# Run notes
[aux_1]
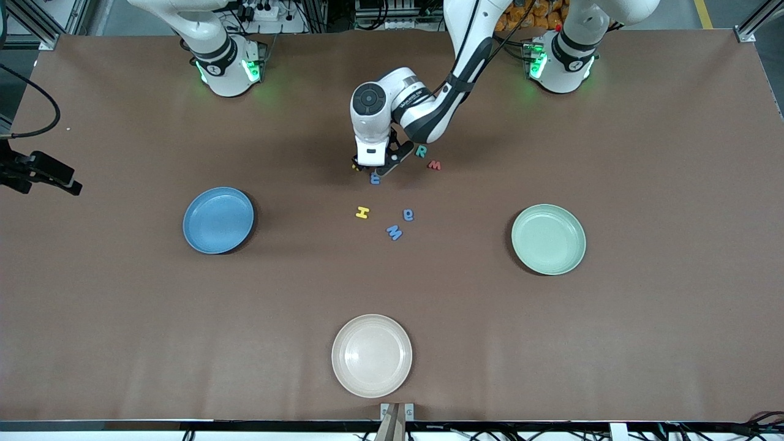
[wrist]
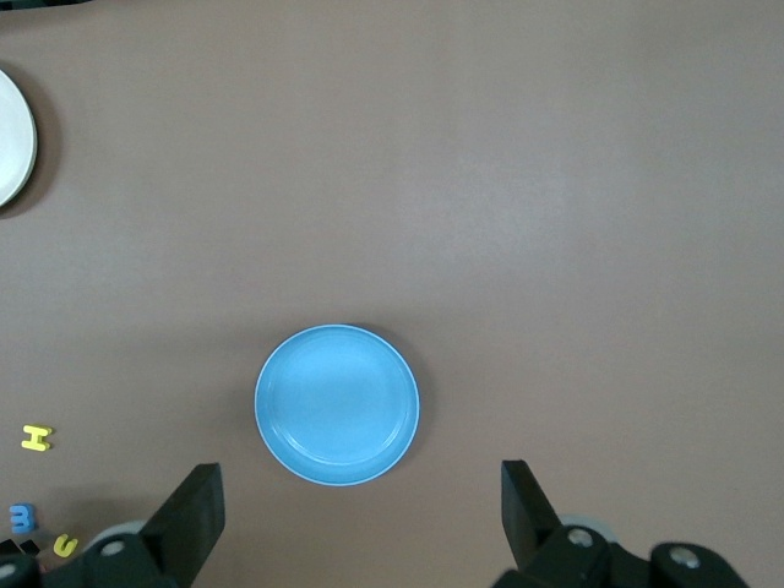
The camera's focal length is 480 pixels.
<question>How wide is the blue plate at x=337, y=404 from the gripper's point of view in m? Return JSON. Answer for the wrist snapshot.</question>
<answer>{"estimate_m": 0.20}</answer>
